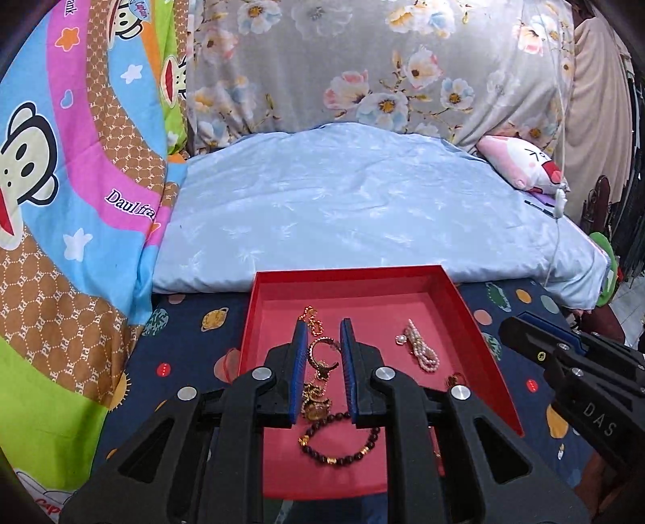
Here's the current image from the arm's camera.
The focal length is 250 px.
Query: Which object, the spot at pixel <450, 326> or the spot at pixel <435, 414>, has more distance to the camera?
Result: spot at pixel <450, 326>
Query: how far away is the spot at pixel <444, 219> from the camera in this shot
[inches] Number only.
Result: 17.3
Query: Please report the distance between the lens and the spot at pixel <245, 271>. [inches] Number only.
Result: 12.2
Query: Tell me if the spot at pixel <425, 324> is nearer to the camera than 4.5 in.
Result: no
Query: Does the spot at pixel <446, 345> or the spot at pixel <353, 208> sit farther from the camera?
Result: spot at pixel <353, 208>
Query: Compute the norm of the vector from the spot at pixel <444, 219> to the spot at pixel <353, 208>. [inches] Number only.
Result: 7.1
